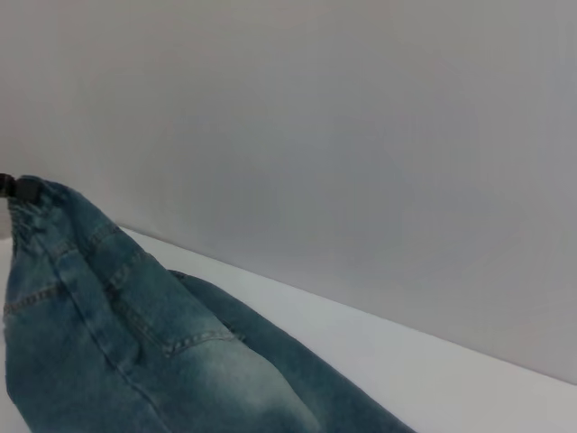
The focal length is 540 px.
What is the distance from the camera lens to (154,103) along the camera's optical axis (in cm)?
62.6

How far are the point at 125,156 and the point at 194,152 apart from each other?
0.133 m

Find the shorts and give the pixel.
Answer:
[135, 342]

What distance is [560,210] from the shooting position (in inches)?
15.98

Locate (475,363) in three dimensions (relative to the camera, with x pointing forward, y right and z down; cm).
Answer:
(46.8, 15.4, 12.3)

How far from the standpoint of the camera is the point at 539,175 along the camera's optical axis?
403mm

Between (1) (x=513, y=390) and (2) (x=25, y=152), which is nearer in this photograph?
(1) (x=513, y=390)

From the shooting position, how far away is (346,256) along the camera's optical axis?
0.547m

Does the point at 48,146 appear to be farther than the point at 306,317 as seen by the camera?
Yes

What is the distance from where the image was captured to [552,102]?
1.238ft

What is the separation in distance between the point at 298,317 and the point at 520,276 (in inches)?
8.54

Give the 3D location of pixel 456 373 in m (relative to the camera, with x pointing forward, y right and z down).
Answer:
(0.458, 0.135, 0.129)

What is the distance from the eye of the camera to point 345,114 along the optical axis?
47.8cm

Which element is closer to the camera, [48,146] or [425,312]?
[425,312]

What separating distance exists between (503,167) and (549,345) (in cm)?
15.8

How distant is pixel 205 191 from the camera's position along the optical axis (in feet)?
2.101

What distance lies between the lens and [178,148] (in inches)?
25.02

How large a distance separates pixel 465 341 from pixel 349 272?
12.7 cm
